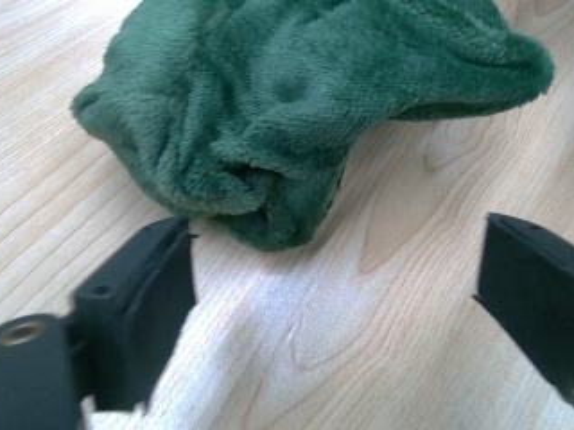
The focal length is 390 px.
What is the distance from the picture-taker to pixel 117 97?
125 millimetres

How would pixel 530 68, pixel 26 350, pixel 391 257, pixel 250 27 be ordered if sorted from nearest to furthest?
1. pixel 26 350
2. pixel 530 68
3. pixel 250 27
4. pixel 391 257

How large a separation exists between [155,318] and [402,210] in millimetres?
116

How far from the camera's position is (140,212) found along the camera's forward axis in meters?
0.162

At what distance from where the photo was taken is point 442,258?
0.154 metres

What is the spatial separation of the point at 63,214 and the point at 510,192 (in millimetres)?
188

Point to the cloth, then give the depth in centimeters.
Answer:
(302, 108), 11.8 centimeters

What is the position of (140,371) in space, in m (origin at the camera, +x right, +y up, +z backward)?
(-0.026, -0.028, -0.070)

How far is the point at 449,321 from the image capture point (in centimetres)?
14.4

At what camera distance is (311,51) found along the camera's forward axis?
0.122 metres

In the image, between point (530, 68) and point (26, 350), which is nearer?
point (26, 350)

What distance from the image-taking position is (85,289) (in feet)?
0.216

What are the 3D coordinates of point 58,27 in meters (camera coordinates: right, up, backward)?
(-0.120, 0.098, -0.205)

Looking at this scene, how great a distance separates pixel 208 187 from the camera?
124mm

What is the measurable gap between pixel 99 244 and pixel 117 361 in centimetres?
10.2

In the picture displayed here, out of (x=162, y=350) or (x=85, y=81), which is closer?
(x=162, y=350)

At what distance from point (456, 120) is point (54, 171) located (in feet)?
0.597

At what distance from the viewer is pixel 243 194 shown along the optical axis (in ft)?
0.417
